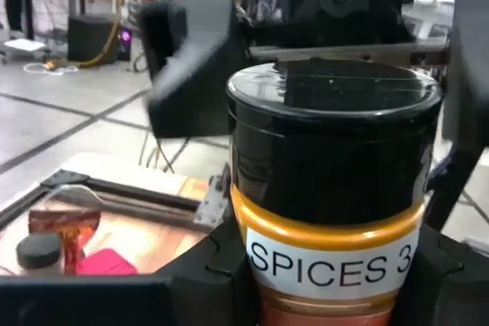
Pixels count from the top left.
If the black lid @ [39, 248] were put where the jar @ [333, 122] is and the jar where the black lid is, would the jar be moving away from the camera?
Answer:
yes
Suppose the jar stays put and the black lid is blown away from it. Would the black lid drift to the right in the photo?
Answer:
no
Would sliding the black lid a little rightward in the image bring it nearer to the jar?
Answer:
yes
